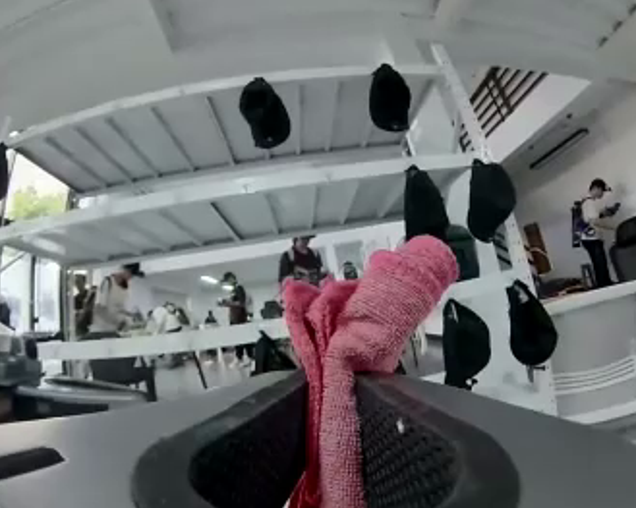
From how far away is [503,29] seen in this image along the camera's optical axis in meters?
1.791

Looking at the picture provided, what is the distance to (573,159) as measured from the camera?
347.1 centimetres

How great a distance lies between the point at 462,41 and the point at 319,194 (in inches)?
77.15

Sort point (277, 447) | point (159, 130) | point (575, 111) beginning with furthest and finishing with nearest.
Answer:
point (575, 111) → point (159, 130) → point (277, 447)

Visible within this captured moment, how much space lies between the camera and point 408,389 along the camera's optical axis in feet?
0.291

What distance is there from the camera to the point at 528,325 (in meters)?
0.772

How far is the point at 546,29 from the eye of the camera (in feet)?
5.758

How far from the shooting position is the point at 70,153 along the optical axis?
3.561 ft

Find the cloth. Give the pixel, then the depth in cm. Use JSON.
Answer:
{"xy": [348, 358], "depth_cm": 9.8}

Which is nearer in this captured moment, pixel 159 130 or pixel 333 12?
pixel 159 130

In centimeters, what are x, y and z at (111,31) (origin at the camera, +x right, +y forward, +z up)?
(-139.0, 138.2, 142.7)

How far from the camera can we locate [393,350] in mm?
101

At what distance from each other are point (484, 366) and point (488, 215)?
0.444 m

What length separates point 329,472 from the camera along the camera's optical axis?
0.095 metres

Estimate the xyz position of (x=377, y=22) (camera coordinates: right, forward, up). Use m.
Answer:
(0.411, 1.659, 1.624)

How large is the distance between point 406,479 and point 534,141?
5006mm

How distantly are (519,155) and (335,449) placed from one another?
5.218 m

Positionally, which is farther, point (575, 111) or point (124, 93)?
point (575, 111)
